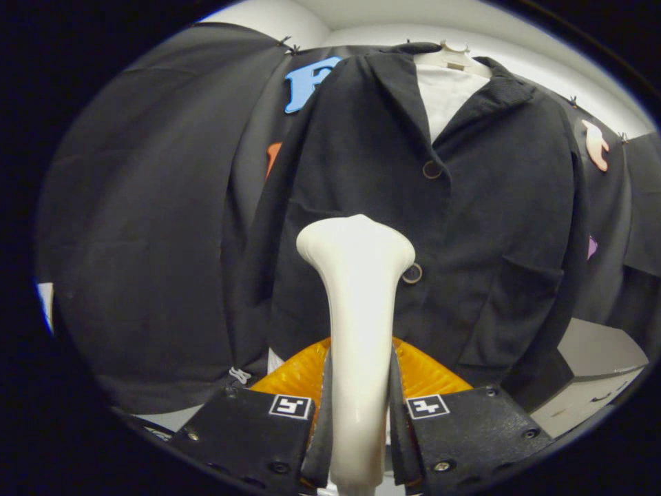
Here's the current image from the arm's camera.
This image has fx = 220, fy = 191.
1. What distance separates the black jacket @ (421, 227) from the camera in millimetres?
201 millimeters
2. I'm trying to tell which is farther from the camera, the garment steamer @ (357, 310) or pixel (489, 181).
pixel (489, 181)
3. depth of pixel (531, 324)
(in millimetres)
156 millimeters
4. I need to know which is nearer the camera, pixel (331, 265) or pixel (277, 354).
pixel (331, 265)
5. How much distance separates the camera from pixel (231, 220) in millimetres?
796 millimeters
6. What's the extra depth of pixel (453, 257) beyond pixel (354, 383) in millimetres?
101 millimeters
